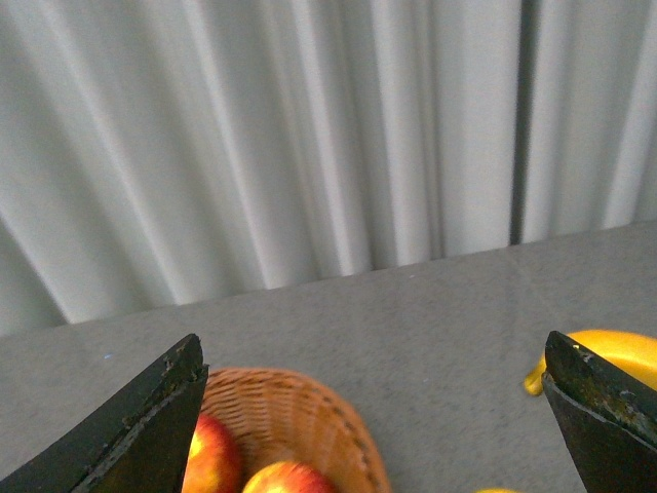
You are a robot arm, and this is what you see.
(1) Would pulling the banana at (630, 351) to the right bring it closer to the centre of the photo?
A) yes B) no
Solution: B) no
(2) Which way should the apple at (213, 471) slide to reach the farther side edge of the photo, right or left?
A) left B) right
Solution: B) right
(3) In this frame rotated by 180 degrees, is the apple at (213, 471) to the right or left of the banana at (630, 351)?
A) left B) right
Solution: B) right
